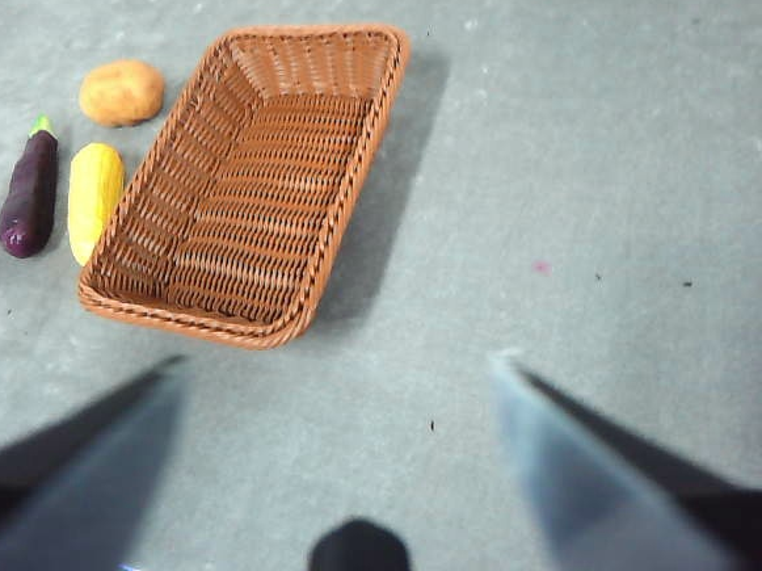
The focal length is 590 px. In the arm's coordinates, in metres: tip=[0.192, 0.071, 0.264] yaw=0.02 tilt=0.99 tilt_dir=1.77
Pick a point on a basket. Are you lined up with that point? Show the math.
Basket: at (252, 177)
Going straight down, the gripper lands at: (465, 544)
Offset right in the picture ≈ -0.151 m
Offset up in the picture ≈ 0.288 m
Picture right, in the arm's axes = (cos(yaw), sin(yaw)) = (cos(0.02), sin(0.02)) = (1.000, 0.020)
Picture up, in the arm's axes = (-sin(yaw), cos(yaw)) = (-0.020, 1.000)
Move = offset right * picture right + offset up * picture up = -0.151 * (1.000, 0.020) + 0.288 * (-0.020, 1.000) = (-0.157, 0.285) m
Goal = tip + move = (0.192, 0.071) + (-0.157, 0.285) = (0.035, 0.356) m
Distance to move = sqrt((-0.157)^2 + 0.285^2) = 0.325 m
Lined up (within 0.02 m)? 0.325 >= 0.02, so no
